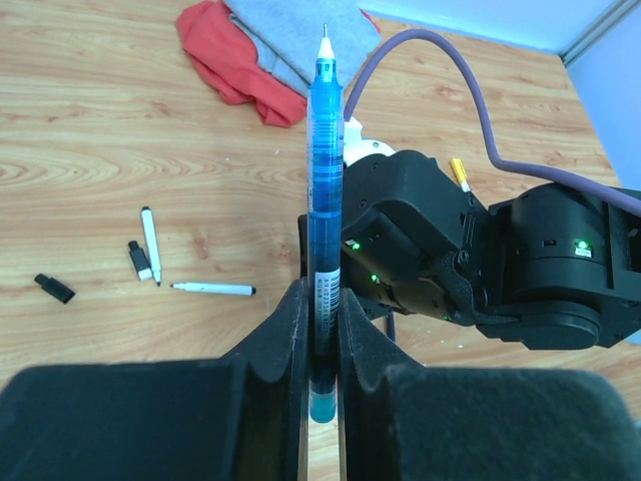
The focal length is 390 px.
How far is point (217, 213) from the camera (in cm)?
44.2
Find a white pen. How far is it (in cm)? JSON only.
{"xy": [147, 217], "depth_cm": 40.5}
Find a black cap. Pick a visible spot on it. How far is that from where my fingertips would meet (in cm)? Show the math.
Where the fingertips would meet: at (324, 292), depth ≈ 14.9 cm
Black cap: at (52, 286), depth ≈ 35.0 cm
Forward = object depth - fingertip depth = 35.0 - 14.9 = 20.1 cm
Right of the fingertips ≈ -24.7 cm
Down from the fingertips ≈ 1.9 cm
Total distance = √(forward² + right² + down²) = √(20.1² + (-24.7)² + 1.9²) = 31.9 cm
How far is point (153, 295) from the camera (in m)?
0.386
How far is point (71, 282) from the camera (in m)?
0.365
